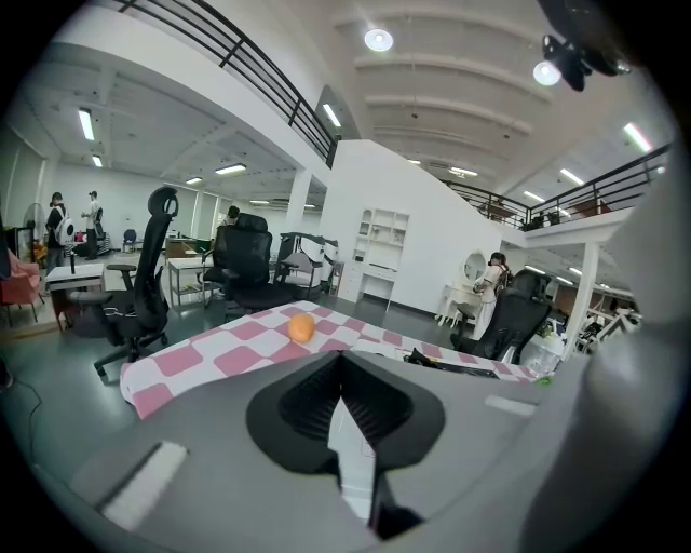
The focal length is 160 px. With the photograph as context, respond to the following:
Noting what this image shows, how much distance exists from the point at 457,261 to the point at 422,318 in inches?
51.55

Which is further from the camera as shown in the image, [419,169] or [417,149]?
[417,149]

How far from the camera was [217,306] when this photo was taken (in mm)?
1735

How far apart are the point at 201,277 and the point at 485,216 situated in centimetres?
676.1

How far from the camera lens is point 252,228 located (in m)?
1.50

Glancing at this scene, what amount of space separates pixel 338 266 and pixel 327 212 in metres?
1.40

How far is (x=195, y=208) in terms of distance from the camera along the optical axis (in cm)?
442.1

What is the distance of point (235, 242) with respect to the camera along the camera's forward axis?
136.8 centimetres

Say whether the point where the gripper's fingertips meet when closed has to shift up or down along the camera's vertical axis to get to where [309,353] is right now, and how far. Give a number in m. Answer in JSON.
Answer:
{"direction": "down", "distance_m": 0.133}

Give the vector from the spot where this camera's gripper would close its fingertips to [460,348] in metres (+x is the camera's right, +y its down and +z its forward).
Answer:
(0.960, 0.557, 0.947)

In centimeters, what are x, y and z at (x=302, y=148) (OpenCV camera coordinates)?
(-67.6, -226.3, 249.3)

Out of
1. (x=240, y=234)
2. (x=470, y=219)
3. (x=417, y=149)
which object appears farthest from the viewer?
(x=417, y=149)

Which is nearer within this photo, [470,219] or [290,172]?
[470,219]

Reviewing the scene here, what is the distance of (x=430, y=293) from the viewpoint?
3.02 m

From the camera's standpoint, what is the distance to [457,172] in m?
5.61

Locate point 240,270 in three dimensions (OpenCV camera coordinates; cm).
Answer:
(-94.9, -1.8, 140.3)

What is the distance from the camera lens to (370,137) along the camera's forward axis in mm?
5169

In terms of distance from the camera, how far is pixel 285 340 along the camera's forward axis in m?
0.37

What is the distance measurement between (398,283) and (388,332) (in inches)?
112.72

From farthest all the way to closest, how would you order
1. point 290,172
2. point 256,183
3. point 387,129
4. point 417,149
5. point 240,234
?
point 417,149 → point 387,129 → point 256,183 → point 290,172 → point 240,234

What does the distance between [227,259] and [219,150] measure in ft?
9.95

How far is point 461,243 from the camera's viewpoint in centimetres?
272.2

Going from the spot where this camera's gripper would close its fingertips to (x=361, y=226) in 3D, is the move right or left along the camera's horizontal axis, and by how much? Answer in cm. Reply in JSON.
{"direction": "right", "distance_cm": 43.1}

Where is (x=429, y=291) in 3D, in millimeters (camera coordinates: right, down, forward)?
(1802, 376, 3024)

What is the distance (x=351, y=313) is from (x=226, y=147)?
3985mm

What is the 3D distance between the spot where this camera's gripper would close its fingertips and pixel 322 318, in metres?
0.45

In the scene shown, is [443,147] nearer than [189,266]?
No
